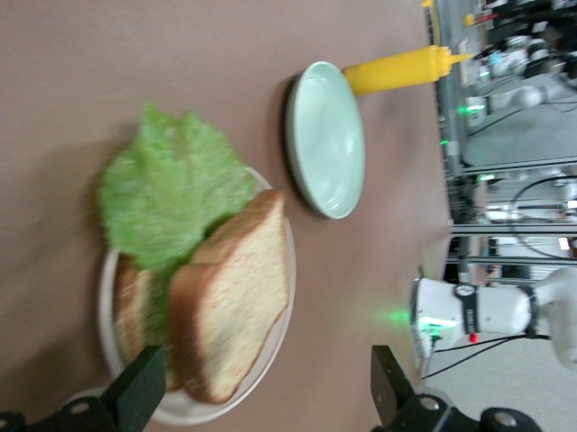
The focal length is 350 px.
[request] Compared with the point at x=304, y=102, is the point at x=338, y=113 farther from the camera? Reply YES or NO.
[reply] YES
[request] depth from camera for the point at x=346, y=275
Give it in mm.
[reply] Measured from the camera, the point at x=346, y=275 is 542 mm away.
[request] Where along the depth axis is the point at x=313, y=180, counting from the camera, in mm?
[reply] Seen from the camera, the point at x=313, y=180 lies at a depth of 443 mm.
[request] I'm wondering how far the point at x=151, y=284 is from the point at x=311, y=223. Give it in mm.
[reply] Between the point at x=311, y=223 and the point at x=151, y=284, the distance is 267 mm.
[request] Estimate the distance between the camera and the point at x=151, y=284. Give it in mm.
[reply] From the lens, the point at x=151, y=284 is about 212 mm away.
